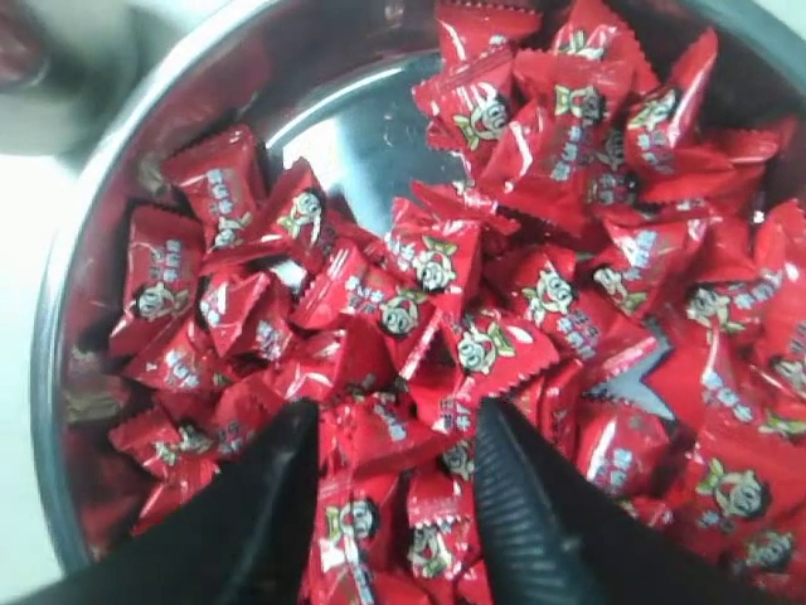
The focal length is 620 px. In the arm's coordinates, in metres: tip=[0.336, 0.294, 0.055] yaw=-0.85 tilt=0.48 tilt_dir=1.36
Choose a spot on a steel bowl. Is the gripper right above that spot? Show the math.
Steel bowl: at (317, 74)
Going straight down, the gripper lands at: (452, 397)
Offset right in the image ~ -0.047 m
Offset up in the image ~ 0.096 m
Image right, in the arm's axes = (cos(yaw), sin(yaw)) = (cos(-0.85), sin(-0.85)) = (0.660, -0.751)
Image up, in the arm's axes = (-sin(yaw), cos(yaw)) = (0.751, 0.660)
Move = offset right * image right + offset up * image up = -0.047 * (0.660, -0.751) + 0.096 * (0.751, 0.660) = (0.041, 0.099) m
Target = tip + move = (0.336, 0.294) + (0.041, 0.099) = (0.377, 0.393) m
Distance to move = sqrt(0.041**2 + 0.099**2) = 0.107 m
Lined up (within 0.02 m)? 0.107 >= 0.02, so no
